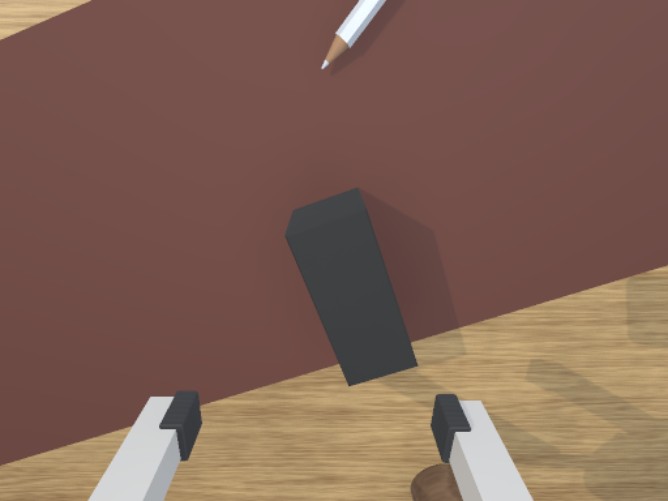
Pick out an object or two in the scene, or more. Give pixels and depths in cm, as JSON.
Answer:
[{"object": "box", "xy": [350, 286], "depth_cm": 15.4}]

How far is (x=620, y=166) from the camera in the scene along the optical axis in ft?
0.588

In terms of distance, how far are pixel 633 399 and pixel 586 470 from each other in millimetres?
64

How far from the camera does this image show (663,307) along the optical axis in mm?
209

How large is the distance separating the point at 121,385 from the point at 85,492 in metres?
0.103

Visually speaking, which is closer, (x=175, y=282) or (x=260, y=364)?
(x=175, y=282)

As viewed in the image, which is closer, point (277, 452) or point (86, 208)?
point (86, 208)

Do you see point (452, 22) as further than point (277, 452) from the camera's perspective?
No

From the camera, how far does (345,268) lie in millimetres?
151

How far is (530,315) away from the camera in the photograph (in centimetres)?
20.9

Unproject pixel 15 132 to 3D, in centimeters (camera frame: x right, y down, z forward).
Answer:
(-14.7, -5.4, 16.8)

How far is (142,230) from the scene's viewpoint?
18.6 cm

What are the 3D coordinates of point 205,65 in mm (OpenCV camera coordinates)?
(-56, -81, 160)

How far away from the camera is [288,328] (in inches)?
8.21

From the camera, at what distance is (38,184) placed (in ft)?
0.579

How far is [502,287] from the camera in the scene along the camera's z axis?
7.96 inches

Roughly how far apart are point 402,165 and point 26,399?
262 millimetres

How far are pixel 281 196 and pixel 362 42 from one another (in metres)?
0.077
